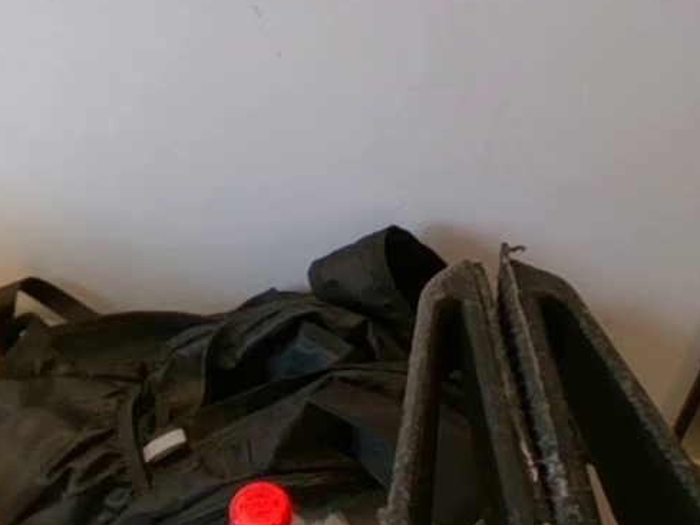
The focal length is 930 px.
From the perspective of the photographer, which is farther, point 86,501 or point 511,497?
point 86,501

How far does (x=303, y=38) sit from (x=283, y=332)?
0.215 meters

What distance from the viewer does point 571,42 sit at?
0.624 metres

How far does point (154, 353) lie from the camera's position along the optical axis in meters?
0.786

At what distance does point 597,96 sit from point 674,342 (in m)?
0.282

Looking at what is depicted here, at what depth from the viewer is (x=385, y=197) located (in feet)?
2.432

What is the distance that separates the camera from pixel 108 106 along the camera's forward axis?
709 millimetres

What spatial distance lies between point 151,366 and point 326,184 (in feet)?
0.688

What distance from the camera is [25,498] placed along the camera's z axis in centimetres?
66.4

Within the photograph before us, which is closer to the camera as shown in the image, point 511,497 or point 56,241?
point 511,497

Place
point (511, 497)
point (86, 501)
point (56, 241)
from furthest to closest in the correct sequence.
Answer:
1. point (56, 241)
2. point (86, 501)
3. point (511, 497)

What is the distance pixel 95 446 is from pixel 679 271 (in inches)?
18.94

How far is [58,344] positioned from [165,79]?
0.243 metres

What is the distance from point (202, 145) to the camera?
2.374 feet

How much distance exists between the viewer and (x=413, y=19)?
0.628 metres

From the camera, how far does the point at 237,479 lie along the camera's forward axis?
620 millimetres

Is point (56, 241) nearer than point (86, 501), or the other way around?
point (86, 501)

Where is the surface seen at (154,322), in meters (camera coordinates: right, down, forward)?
(-0.165, 0.052, 0.794)

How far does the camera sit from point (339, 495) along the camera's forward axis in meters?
0.641

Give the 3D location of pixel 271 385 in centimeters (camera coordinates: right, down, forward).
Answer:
(-5.6, 9.0, 67.2)

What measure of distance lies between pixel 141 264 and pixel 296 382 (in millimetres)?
235

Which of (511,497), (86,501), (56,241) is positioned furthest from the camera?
(56,241)

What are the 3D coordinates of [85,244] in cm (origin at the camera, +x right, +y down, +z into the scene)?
(-23.0, -1.4, 81.9)
